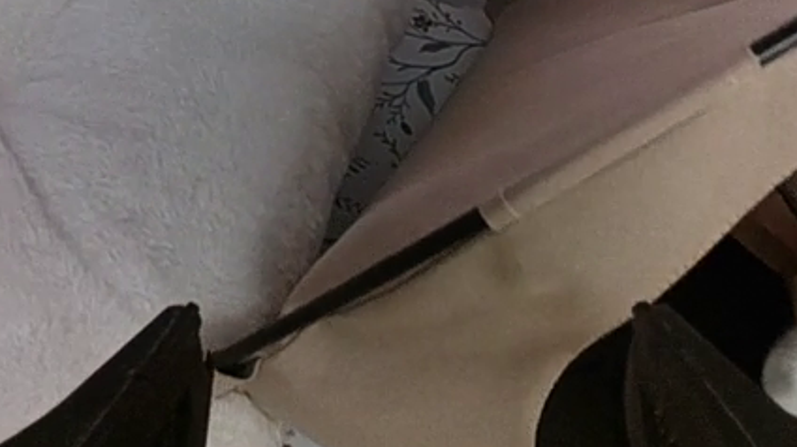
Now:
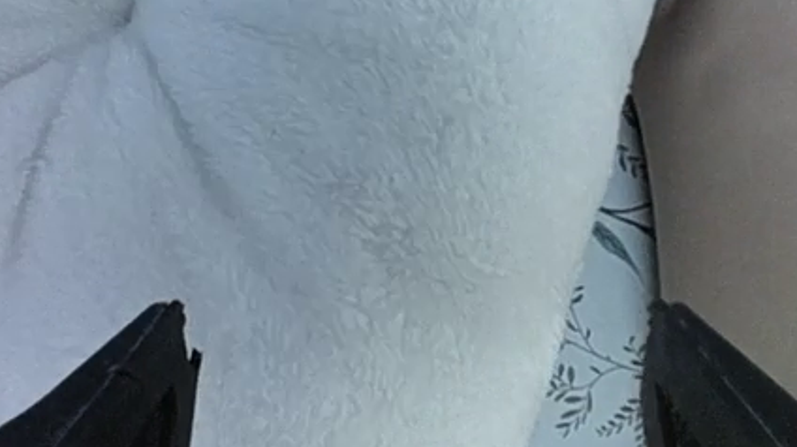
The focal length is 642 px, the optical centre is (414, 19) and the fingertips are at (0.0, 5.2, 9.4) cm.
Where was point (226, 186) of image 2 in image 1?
[60, 216]
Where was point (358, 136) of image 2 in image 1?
[142, 187]
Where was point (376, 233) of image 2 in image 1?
[154, 251]
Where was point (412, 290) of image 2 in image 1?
[176, 287]
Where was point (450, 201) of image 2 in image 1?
[199, 231]
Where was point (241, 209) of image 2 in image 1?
[71, 230]
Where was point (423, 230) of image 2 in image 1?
[183, 249]
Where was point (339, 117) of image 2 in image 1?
[131, 175]
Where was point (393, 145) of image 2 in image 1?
[164, 194]
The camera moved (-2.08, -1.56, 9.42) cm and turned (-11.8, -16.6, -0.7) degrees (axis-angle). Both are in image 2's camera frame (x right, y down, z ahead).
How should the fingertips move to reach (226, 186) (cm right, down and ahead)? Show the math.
In image 1: (60, 216)
Lens distortion: too large to triangulate
Depth ≈ 15.5 cm
Right of the camera ≈ -4.8 cm
Down from the camera ≈ 4.3 cm
From the fingertips = (right, down, depth) - fingertips = (-4.8, 4.3, 15.5) - (0.0, 5.2, 9.4) = (-4.8, -0.9, 6.1) cm
Between the fingers? no
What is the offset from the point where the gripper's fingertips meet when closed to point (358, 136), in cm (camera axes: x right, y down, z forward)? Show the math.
In image 1: (142, 187)
Lens distortion: too large to triangulate
Depth ≈ 16.2 cm
Right of the camera = (x - centre x) * depth / focal length = (358 - 414) * 16.2 / 642 = -1.4 cm
Down from the camera = (y - centre y) * depth / focal length = (136 - 19) * 16.2 / 642 = 3.0 cm
From the fingertips = (right, down, depth) - fingertips = (-1.4, 3.0, 16.2) - (0.0, 5.2, 9.4) = (-1.4, -2.2, 6.8) cm
Between the fingers? no
